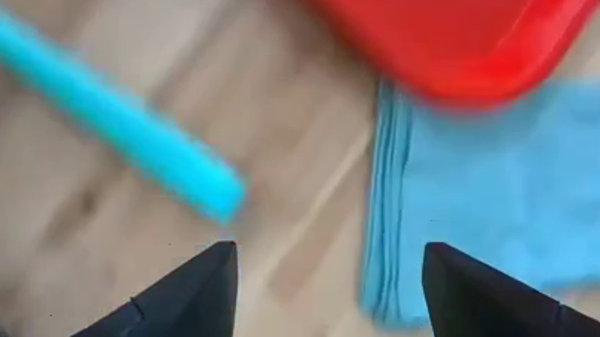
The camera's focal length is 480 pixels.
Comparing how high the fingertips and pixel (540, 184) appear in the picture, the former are lower.
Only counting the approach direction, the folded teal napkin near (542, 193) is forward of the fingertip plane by 16 centimetres.
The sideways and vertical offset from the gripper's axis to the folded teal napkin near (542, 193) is 13 centimetres right and 4 centimetres down.
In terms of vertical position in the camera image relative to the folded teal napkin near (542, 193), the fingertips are further down.
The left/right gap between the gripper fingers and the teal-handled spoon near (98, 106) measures 8 centimetres left.
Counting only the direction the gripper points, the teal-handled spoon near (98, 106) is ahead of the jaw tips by 7 centimetres.
